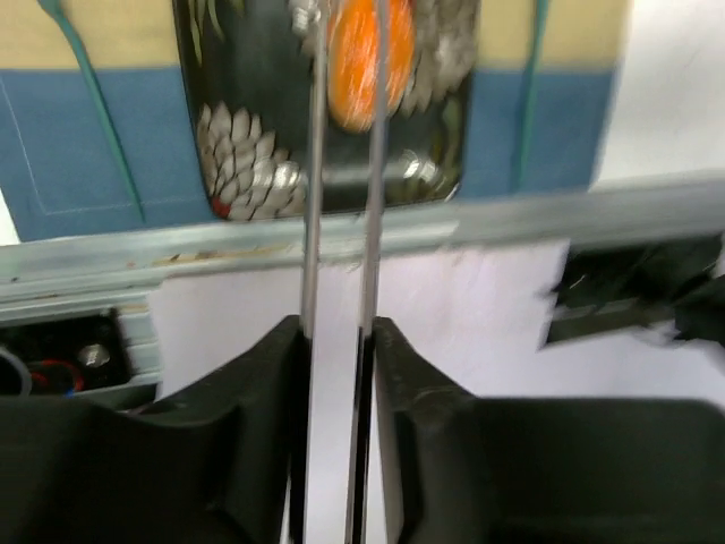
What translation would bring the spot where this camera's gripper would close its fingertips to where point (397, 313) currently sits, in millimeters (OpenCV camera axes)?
(45, 18, 265)

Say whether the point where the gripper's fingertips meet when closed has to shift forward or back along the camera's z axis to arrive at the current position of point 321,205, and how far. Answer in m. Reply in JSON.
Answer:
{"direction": "forward", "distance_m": 0.185}

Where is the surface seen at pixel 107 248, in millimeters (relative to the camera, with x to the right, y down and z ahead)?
(-184, -21, 329)

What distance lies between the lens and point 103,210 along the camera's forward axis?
1.035 feet

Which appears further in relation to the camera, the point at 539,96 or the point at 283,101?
the point at 539,96

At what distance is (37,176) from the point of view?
11.66 inches

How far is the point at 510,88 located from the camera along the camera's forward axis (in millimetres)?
346

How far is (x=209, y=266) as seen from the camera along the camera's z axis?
354mm

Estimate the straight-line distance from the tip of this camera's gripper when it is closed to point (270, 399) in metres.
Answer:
0.062

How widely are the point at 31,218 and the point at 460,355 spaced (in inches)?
15.24

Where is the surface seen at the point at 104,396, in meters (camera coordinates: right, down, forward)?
(-0.212, 0.102, 0.375)

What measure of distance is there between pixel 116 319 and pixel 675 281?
1.649ft

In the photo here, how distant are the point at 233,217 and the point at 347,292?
0.407ft

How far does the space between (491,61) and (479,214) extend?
12.3 cm

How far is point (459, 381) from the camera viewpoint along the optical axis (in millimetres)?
474

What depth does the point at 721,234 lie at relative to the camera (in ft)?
1.565

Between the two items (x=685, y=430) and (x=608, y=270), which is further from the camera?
(x=608, y=270)

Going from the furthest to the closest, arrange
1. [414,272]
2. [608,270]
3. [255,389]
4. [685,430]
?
1. [608,270]
2. [414,272]
3. [255,389]
4. [685,430]

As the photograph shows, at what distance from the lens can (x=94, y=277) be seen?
1.104 ft

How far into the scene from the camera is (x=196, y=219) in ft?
1.097

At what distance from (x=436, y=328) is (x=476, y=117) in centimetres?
19.6

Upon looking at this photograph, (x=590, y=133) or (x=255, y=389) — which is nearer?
(x=255, y=389)

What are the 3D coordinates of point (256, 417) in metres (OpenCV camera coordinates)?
(-0.017, 0.025, 0.079)

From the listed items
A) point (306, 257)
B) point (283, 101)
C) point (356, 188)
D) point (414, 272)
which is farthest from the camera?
point (414, 272)

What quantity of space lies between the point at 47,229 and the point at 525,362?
46.1cm

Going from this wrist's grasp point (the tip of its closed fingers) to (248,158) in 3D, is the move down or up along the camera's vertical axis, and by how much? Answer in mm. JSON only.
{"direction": "up", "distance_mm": 100}

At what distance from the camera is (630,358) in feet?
1.748
